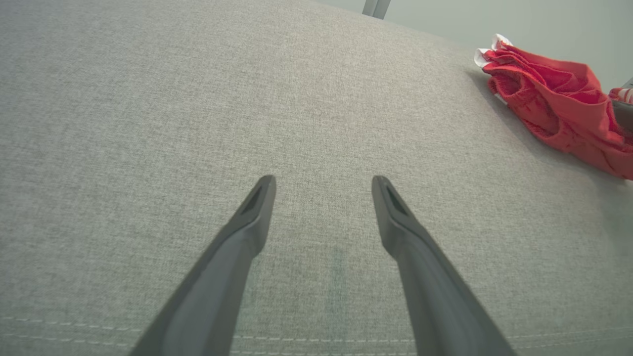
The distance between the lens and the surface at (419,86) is 9.7 in.
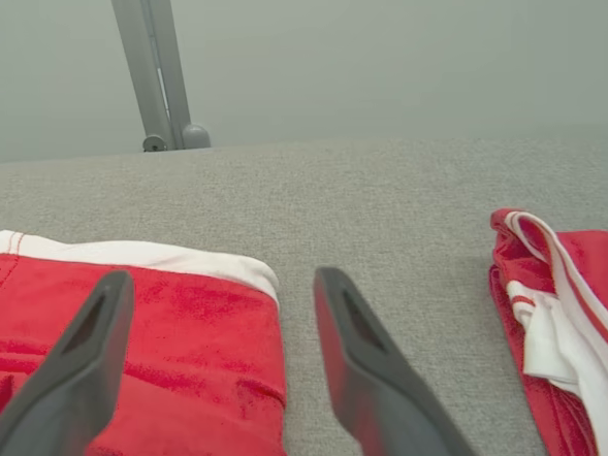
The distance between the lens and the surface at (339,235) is 13.0 in.
